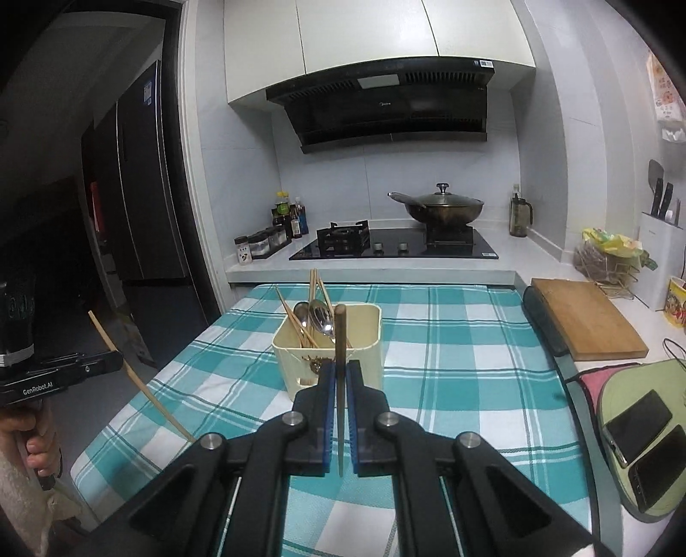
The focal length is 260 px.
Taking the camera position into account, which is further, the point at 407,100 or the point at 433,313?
the point at 407,100

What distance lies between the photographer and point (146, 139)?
2.486 feet

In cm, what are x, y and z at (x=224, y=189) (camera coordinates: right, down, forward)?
(-46.7, -43.7, 94.4)

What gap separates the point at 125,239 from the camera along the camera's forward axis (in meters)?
1.08

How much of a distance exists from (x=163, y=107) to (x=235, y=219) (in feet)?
2.00

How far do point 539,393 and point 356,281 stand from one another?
0.61 m

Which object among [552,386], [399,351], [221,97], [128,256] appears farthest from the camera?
[128,256]

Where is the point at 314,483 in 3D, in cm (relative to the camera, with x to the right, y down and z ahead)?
(-3.3, 24.8, 28.4)

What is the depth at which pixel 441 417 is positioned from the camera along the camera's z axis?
1.164 ft

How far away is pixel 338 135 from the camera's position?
1064mm

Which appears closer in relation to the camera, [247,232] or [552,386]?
[552,386]

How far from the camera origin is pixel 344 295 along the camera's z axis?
0.78 meters

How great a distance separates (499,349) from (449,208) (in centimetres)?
54.2

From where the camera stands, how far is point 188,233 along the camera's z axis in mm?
869

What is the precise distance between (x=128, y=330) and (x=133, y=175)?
1360mm

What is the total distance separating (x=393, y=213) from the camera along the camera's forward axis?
50.12 inches

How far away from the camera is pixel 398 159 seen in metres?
1.14

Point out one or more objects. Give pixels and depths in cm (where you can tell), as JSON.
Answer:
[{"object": "pale wooden cutting board", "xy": [587, 316]}, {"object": "teal-and-white checked tablecloth", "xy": [449, 342], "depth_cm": 51.5}]
